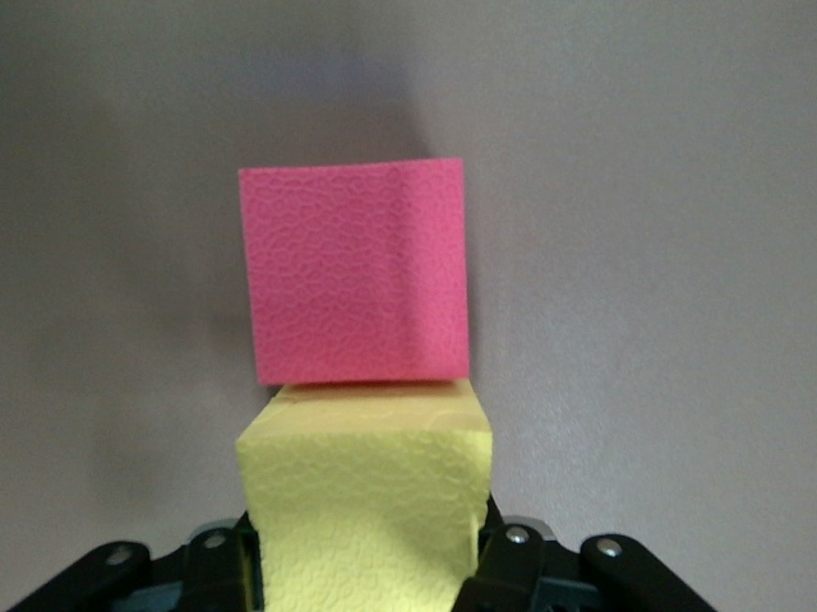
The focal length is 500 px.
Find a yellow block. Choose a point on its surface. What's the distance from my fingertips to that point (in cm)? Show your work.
Where the fingertips would meet: at (379, 487), depth ≈ 16.4 cm
Yellow block: at (367, 477), depth ≈ 11.4 cm
Ahead = object depth - fingertip depth = 11.4 - 16.4 = -5.0 cm
Right of the fingertips ≈ 0.0 cm
Down from the fingertips ≈ -2.0 cm
Total distance = √(ahead² + right² + down²) = √((-5.0)² + 0.0² + (-2.0)²) = 5.4 cm
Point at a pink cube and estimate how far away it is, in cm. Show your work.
Location: (355, 247)
Edges: (249, 275), (465, 268)
Span in the image = √((465 - 249)² + (275 - 268)²) = 216 px
Real span ≈ 5.8 cm
Distance from the camera = focal length · real span / span in the image = 500 · 5.8 / 216 = 13.4 cm
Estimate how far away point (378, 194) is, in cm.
12.9
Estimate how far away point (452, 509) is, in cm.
11.6
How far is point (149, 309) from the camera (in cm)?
19.4
